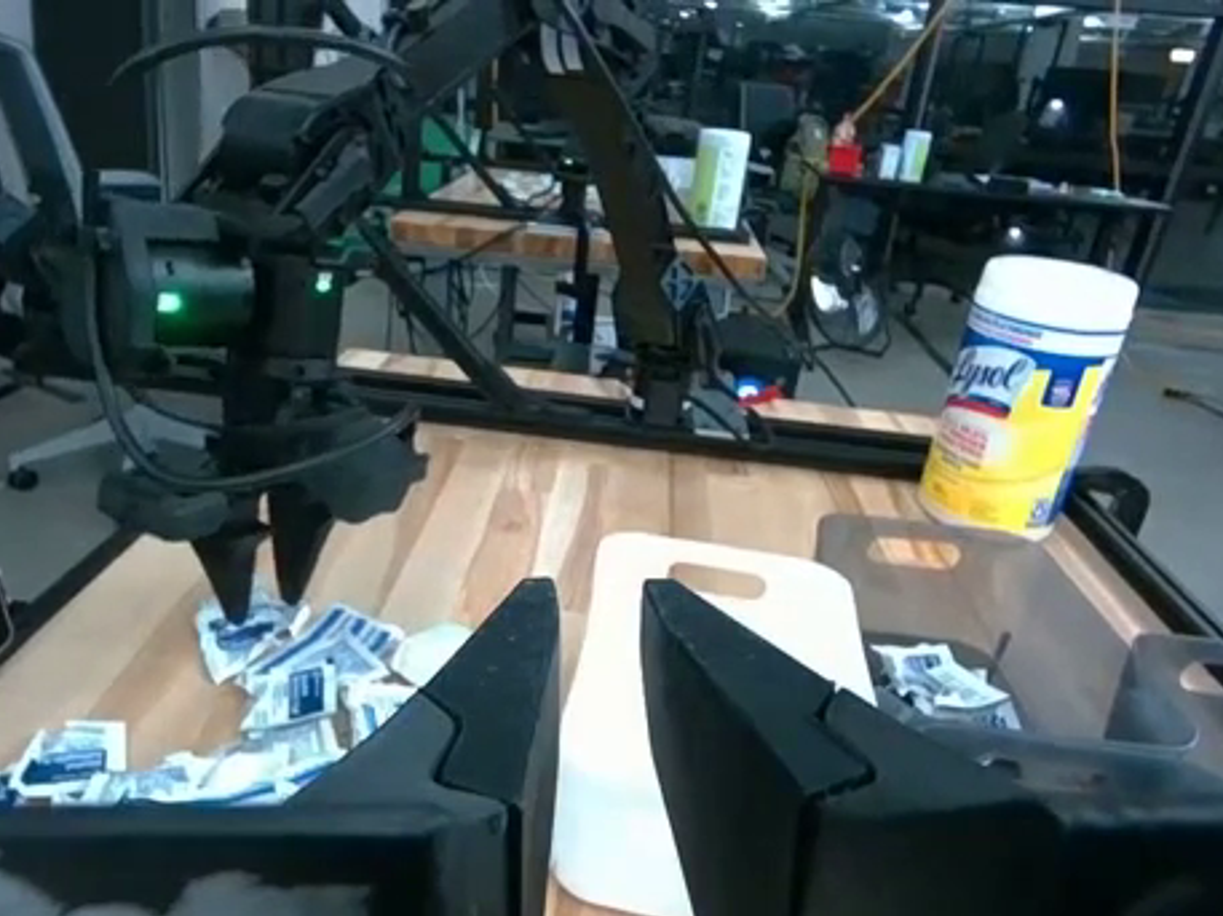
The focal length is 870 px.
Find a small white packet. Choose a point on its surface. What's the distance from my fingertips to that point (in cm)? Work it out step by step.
Where the fingertips would meet: at (622, 625), depth ≈ 10.9 cm
Small white packet: at (73, 751), depth ≈ 42.3 cm
Ahead = object depth − fingertip depth = 42.3 − 10.9 = 31.4 cm
Right of the fingertips ≈ -23.9 cm
Down from the fingertips ≈ 11.6 cm
Total distance = √(ahead² + right² + down²) = √(31.4² + (-23.9)² + 11.6²) = 41.1 cm
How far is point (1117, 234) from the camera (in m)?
3.554
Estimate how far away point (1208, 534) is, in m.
2.636
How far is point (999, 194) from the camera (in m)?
3.505
